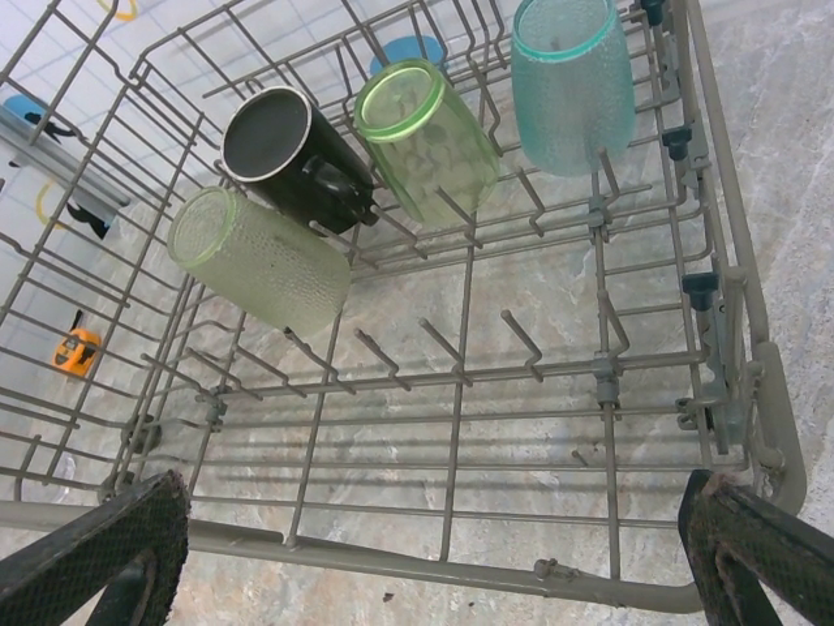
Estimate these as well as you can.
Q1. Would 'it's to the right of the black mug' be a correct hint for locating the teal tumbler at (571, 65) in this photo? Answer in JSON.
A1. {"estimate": "yes"}

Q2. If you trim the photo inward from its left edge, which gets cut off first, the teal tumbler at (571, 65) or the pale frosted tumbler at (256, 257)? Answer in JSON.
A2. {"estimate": "the pale frosted tumbler"}

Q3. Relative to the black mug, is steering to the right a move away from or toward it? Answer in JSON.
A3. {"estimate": "away from"}

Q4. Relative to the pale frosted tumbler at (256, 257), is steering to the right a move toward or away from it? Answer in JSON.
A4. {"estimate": "away from"}

